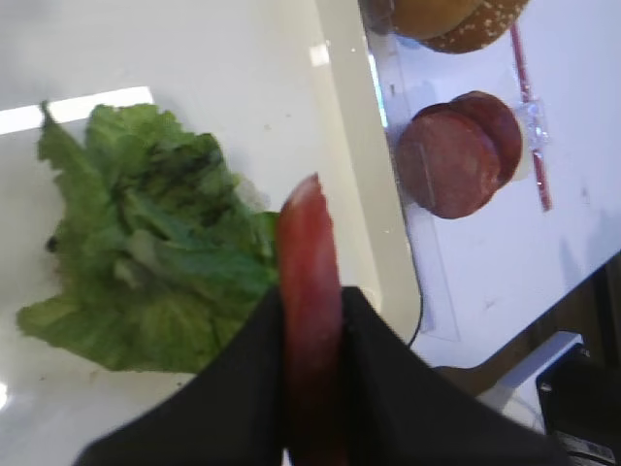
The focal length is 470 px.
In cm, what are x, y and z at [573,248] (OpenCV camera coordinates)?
(24.1, 3.4, 44.0)

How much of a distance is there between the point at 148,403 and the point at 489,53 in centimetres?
33.2

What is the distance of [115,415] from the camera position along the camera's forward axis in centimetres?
20.6

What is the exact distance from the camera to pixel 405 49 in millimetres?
316

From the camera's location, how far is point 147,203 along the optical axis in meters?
0.17

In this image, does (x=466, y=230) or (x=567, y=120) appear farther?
(x=567, y=120)

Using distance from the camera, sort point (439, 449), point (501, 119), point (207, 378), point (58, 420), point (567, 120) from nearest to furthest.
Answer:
1. point (439, 449)
2. point (207, 378)
3. point (58, 420)
4. point (501, 119)
5. point (567, 120)

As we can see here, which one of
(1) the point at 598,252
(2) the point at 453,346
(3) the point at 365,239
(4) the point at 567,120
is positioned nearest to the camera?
(3) the point at 365,239

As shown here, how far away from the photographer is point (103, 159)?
169 mm

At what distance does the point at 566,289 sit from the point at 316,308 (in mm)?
408

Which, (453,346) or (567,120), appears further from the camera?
(567,120)

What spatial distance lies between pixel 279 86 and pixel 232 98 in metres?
0.03

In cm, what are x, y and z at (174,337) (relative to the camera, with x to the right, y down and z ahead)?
(-5.6, 5.2, 19.5)

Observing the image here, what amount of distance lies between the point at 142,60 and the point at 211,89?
3.4 cm

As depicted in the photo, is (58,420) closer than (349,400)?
No

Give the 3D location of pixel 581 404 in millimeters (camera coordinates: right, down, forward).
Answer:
(236, 169, 418)

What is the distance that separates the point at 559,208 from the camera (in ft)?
1.40

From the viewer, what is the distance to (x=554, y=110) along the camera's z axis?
1.378ft

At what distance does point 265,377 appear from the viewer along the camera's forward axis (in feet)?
0.25

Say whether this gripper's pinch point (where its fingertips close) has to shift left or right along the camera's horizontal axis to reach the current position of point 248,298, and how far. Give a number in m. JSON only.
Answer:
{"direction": "left", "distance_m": 0.025}

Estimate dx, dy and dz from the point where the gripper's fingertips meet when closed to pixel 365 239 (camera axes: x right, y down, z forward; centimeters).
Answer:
(3.2, -1.0, 16.9)

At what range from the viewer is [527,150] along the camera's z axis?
39.5 centimetres

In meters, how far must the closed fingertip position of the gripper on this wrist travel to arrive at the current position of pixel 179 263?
0.06

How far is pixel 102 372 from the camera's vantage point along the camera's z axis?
0.20m

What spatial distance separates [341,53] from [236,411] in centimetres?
23.6

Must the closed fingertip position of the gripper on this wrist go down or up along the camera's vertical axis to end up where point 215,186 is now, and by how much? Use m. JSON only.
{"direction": "up", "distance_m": 0.036}

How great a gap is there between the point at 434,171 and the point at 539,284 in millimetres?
200
